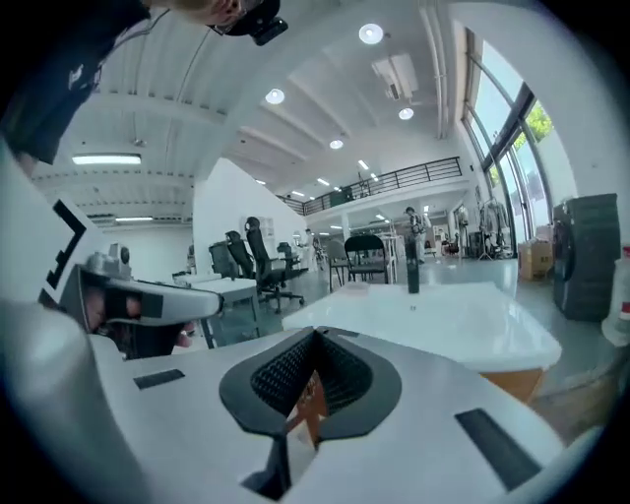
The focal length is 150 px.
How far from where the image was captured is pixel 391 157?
5011 millimetres

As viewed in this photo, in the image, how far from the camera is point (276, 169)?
7339 mm

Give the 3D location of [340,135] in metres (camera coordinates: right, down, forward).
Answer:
(1.055, -5.172, 5.485)

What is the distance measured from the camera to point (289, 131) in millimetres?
4981

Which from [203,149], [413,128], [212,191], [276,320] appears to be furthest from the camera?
[413,128]

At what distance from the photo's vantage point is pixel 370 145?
523.9cm

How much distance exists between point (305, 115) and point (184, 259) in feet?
21.699

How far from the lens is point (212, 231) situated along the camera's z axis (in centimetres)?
265.3

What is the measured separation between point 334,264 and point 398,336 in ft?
6.697

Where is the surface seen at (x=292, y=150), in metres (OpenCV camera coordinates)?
(-1.090, -4.857, 6.147)

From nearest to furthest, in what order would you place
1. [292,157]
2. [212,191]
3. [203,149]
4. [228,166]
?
[203,149]
[212,191]
[228,166]
[292,157]

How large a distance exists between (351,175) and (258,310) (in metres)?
6.772

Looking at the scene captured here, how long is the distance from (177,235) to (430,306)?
6045 millimetres

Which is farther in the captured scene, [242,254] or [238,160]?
[238,160]

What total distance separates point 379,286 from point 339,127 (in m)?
6.962

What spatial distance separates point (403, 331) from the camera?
268mm

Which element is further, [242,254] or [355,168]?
[355,168]

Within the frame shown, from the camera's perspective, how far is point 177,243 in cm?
384.0

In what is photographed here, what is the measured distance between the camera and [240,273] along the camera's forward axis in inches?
82.34

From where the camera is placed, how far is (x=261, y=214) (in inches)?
159.96

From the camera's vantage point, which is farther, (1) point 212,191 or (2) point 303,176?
(2) point 303,176

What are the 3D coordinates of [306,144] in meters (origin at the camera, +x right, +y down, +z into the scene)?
(-0.428, -4.980, 5.902)

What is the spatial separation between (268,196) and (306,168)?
3.835m
